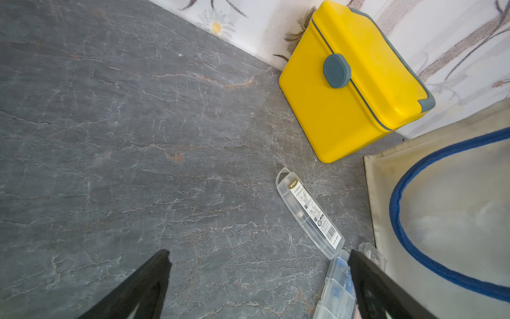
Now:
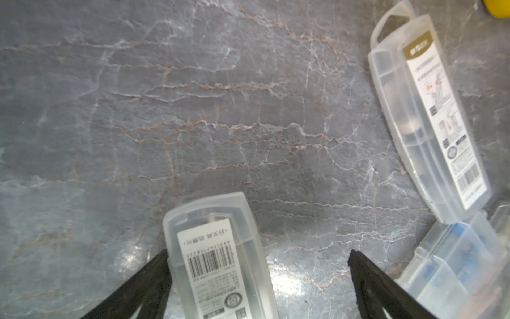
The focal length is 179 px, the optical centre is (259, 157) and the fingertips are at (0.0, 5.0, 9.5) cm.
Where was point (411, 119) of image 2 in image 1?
[298, 211]
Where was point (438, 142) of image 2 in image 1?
[312, 219]
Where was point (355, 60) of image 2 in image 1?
[272, 189]
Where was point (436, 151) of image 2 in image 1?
[312, 223]
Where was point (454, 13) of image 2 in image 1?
[308, 164]
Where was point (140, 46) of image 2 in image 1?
[183, 200]
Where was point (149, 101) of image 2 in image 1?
[187, 223]
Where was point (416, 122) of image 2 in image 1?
[301, 212]
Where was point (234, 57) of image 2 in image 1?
[222, 197]
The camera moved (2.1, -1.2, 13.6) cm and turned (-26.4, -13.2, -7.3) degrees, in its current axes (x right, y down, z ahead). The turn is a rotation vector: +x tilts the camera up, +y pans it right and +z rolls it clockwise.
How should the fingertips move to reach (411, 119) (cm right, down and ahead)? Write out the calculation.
Match in image 1: (298, 211)
Lens distortion: small
Without the rotation = (298, 211) rotated by (26.4, 13.2, 7.3) degrees = (340, 135)
Disparity in x = 340 - 411 = -71 px
Pixels from centre = 340 - 259 = 81 px
Depth = (focal length * move right - pixels from centre * move ahead) / disparity = (179 * 2.1 - 81 * 13.6) / (-71) = (375.9 - 1101.6) / (-71) = -725.7 / (-71) = 10.2 cm
Right of the camera = (x - centre x) * depth / focal length = (411 - 259) * 10.2 / 179 = 8.7 cm
Down from the camera = (y - centre y) * depth / focal length = (119 - 157) * 10.2 / 179 = -2.2 cm
Offset = (right, down, depth) - fingertips = (8.7, -2.2, 10.2) - (0.0, 5.0, 9.5) = (8.7, -7.2, 0.7) cm
Between the fingers? no
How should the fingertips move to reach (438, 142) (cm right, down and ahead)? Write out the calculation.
Match in image 1: (312, 219)
Lens distortion: small
Without the rotation = (312, 219) rotated by (26.4, 13.2, 7.3) degrees = (353, 145)
Disparity in x = 353 - 438 = -85 px
Pixels from centre = 353 - 259 = 94 px
Depth = (focal length * move right - pixels from centre * move ahead) / disparity = (179 * 2.1 - 94 * 13.6) / (-85) = (375.9 - 1278.4) / (-85) = -902.5 / (-85) = 10.6 cm
Right of the camera = (x - centre x) * depth / focal length = (438 - 259) * 10.6 / 179 = 10.6 cm
Down from the camera = (y - centre y) * depth / focal length = (142 - 157) * 10.6 / 179 = -0.9 cm
Offset = (right, down, depth) - fingertips = (10.6, -0.9, 10.6) - (0.0, 5.0, 9.5) = (10.6, -5.9, 1.1) cm
Between the fingers? no
